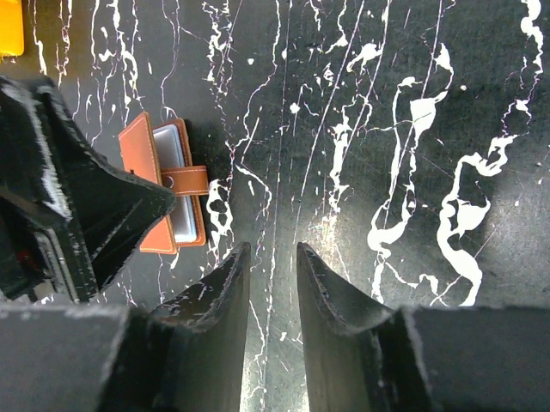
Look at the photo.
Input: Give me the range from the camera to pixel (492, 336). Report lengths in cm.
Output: 3.3 centimeters
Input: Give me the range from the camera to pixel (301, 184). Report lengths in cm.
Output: 23.0 centimeters
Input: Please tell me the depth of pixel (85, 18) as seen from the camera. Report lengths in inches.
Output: 12.4 inches
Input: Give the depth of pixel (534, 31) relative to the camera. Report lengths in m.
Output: 0.159 meters
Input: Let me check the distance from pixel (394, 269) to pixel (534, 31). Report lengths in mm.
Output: 141 millimeters
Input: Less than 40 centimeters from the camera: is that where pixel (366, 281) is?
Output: yes
